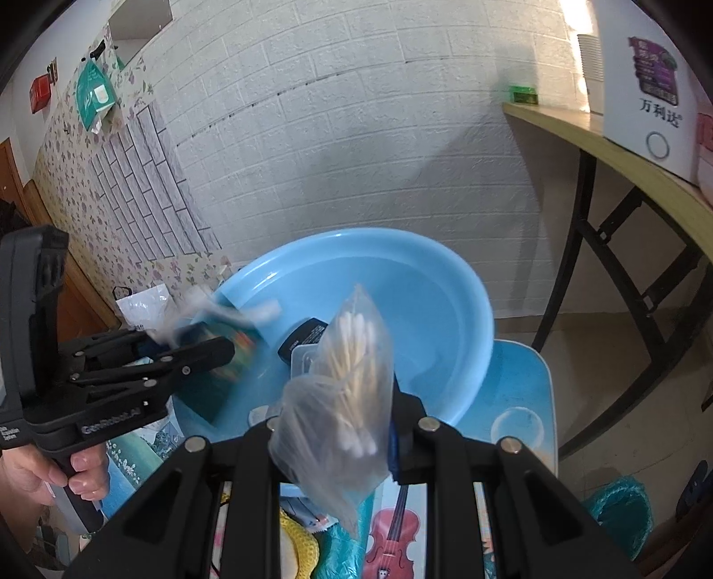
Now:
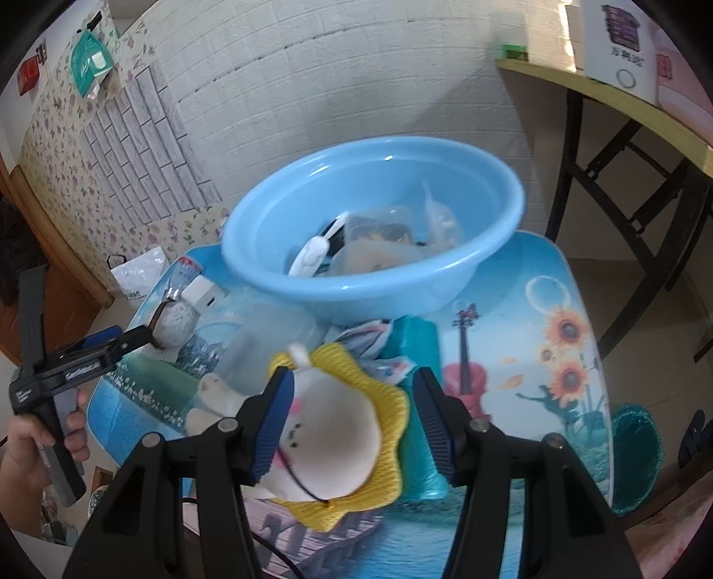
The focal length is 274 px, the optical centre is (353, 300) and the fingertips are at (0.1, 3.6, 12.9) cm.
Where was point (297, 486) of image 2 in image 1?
out of view
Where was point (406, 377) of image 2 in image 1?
[325, 530]
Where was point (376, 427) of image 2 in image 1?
[294, 561]
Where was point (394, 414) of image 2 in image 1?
[307, 556]
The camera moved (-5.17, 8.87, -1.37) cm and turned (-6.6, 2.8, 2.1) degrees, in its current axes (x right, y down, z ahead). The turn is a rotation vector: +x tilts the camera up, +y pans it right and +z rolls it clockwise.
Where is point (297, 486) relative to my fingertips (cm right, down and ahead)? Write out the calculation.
In image 1: out of view, so can't triangulate
Estimated depth ≈ 11.8 cm
Right of the camera ≈ -3.0 cm
Down from the camera ≈ 9.8 cm
Offset = (right, down, depth) − fingertips = (-3.0, 9.8, 11.8) − (0.1, 3.6, 12.9) = (-3.1, 6.2, -1.1) cm
Between the fingers? no
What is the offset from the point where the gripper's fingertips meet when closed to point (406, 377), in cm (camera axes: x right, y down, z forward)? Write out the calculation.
In image 1: (325, 530)
Lens distortion: too large to triangulate
Estimated depth ≈ 16.4 cm
Right of the camera ≈ 3.3 cm
Down from the camera ≈ 4.8 cm
Offset = (right, down, depth) − fingertips = (3.3, 4.8, 16.4) − (0.1, 3.6, 12.9) = (3.2, 1.2, 3.5) cm
Between the fingers? no
